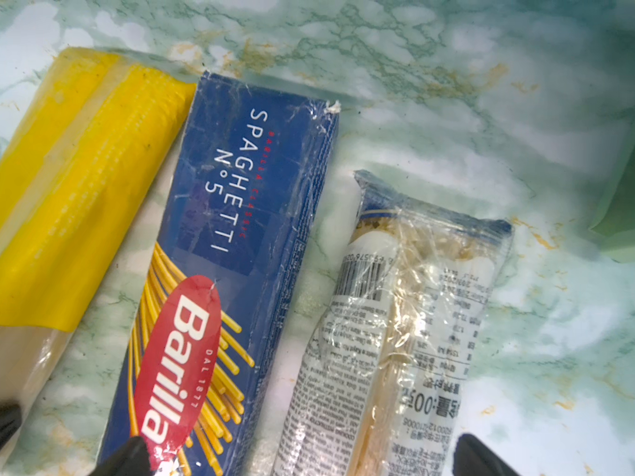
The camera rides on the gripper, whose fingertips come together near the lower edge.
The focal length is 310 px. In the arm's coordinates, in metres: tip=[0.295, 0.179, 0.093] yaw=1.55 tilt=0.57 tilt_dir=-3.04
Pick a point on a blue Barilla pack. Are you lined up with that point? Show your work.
Blue Barilla pack: pixel (248, 178)
Where the gripper would land: (299, 403)
Error right in the image: about -0.025 m
Error up in the image: about 0.100 m
Image right, in the arm's axes = (cos(yaw), sin(yaw)) = (cos(1.55), sin(1.55)) = (0.021, 1.000)
Image up, in the arm's axes = (-sin(yaw), cos(yaw)) = (-1.000, 0.021)
Move = error right * image right + error up * image up = -0.025 * (0.021, 1.000) + 0.100 * (-1.000, 0.021) = (-0.101, -0.023) m
Target = tip + move = (0.295, 0.179) + (-0.101, -0.023) = (0.194, 0.156) m
Length of the move = sqrt((-0.101)^2 + (-0.023)^2) = 0.104 m
Lined up (within 0.02 m)? 0.104 >= 0.02, so no
